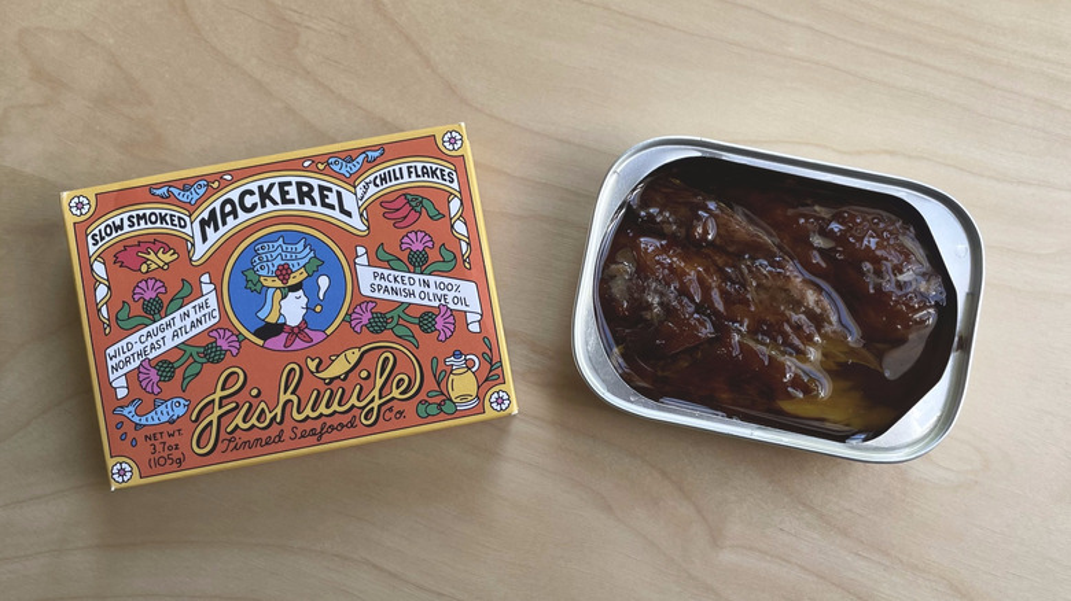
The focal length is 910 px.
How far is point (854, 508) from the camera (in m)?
0.259
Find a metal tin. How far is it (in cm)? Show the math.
Pixel: (911, 192)
Endpoints: (584, 258), (974, 338)
Apparent size = sqrt((974 - 584)^2 + (338 - 258)^2) = 398 px
Real size ≈ 10.6 cm
Depth = focal length * real size / apparent size = 910 * 10.6 / 398 = 24.2 cm
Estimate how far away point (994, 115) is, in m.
0.264
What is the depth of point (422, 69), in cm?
26.2
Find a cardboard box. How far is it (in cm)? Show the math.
Pixel: (286, 305)
Endpoints: (88, 342), (488, 268)
Apparent size = sqrt((488 - 88)^2 + (342 - 268)^2) = 407 px
Real size ≈ 10.7 cm
Depth = focal length * real size / apparent size = 910 * 10.7 / 407 = 23.9 cm
